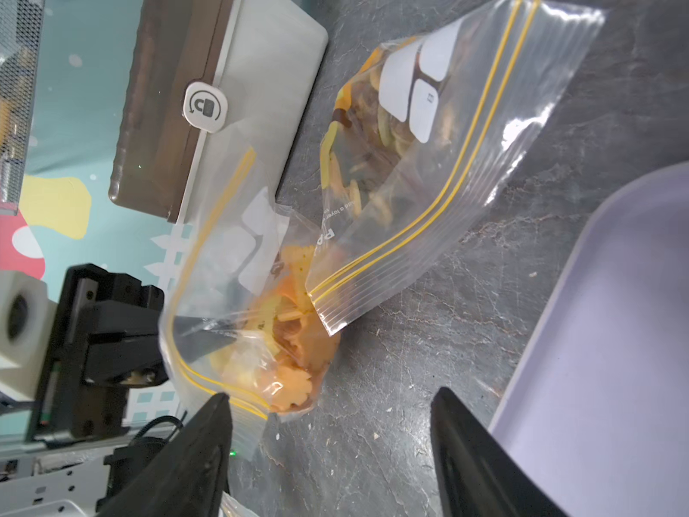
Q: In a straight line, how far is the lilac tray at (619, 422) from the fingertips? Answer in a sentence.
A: The lilac tray at (619, 422) is located 125mm from the end effector's fingertips.
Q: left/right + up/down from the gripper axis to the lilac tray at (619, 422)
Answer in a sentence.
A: It's 121mm to the right and 26mm down in the gripper's frame.
